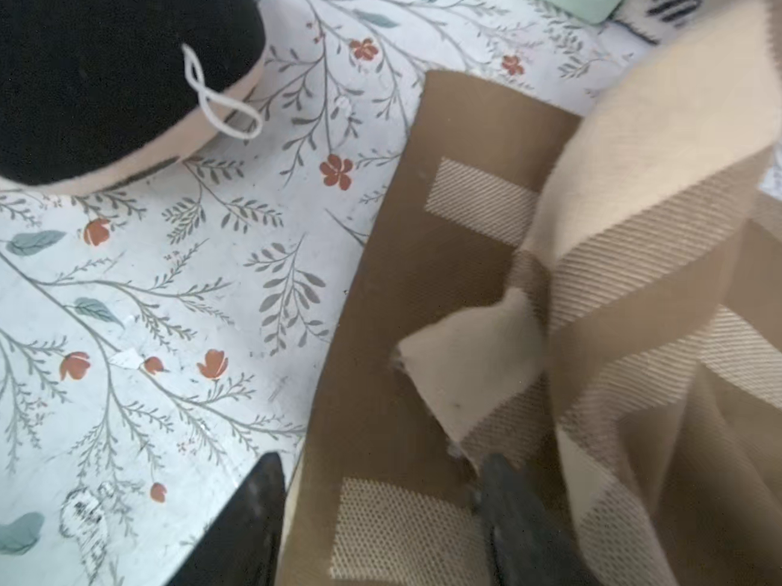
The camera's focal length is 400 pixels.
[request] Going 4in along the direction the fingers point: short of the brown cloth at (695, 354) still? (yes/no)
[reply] No
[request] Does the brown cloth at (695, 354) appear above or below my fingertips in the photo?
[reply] The brown cloth at (695, 354) appears above the fingertips in the photo.
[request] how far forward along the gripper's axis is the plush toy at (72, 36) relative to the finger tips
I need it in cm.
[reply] Estimated 7.3cm.
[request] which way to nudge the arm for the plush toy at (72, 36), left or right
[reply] I'm going with left.
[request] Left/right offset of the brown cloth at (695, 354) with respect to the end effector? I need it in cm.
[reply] Roughly 11.1cm to the right.
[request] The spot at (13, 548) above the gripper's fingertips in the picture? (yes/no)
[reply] No.
